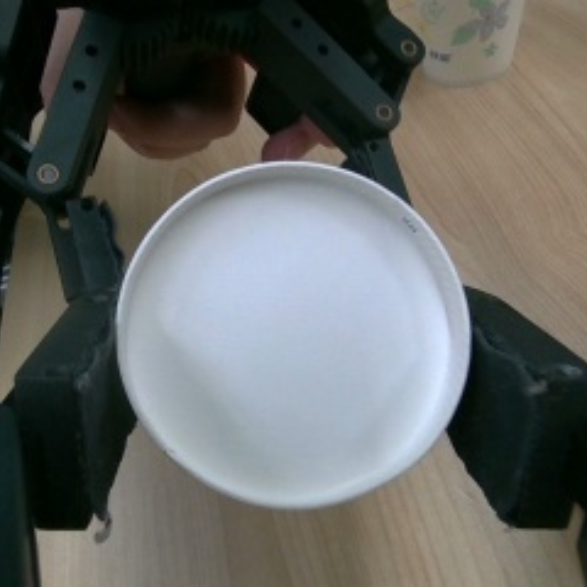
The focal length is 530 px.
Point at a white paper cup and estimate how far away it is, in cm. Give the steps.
Pixel: (294, 321)
Endpoints: (118, 335), (468, 335)
Apparent size = 468 - 118 = 350 px
Actual size ≈ 5.1 cm
Distance from the camera = focal length × actual size / apparent size = 530 × 5.1 / 350 = 7.7 cm
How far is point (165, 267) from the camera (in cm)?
8.1
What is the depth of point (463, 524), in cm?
18.4
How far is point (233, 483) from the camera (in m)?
0.075
